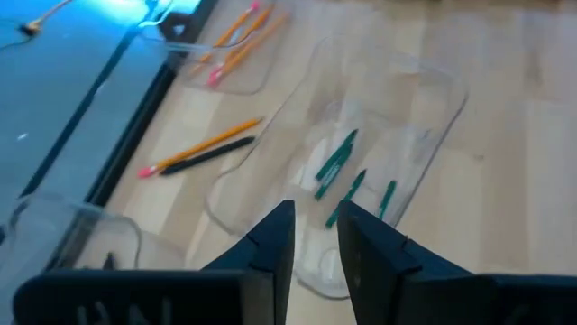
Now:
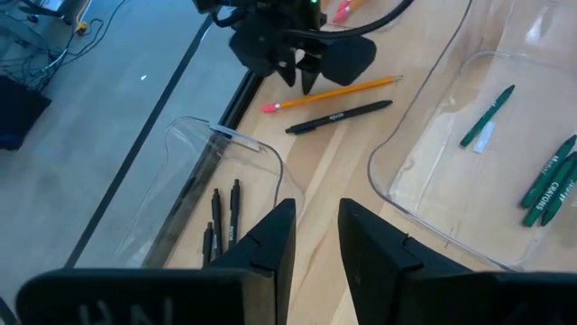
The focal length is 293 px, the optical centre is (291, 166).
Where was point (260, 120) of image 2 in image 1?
[135, 188]
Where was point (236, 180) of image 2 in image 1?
[109, 253]
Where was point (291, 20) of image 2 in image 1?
moved
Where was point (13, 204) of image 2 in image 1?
out of view
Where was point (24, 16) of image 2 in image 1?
out of view
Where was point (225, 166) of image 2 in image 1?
[98, 239]
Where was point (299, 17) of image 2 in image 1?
moved
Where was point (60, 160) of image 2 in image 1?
out of view
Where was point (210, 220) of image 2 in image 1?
hidden
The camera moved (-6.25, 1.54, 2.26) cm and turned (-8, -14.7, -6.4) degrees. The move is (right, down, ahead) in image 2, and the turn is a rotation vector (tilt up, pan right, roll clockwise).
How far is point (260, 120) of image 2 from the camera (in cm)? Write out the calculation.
Match in image 1: (135, 188)
Lens distortion: small
Corrected for the turn = (135, 188) rotated by (8, 14.7, 6.4) degrees = (222, 135)
Parallax in x = 222 − 260 = -38 px
Pixels from centre = 222 − 291 = -69 px
Depth = (focal length × move right − pixels from centre × move ahead) ÷ parallax = (293 × (-6.25) − (-69) × 2.26) ÷ (-38) = (-1831.25 − (-155.94)) ÷ (-38) = -1675.31 ÷ (-38) = 44.1 cm
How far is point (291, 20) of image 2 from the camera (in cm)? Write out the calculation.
Match in image 1: it moved, so can't triangulate
Depth by eye ≈ 30.0 cm
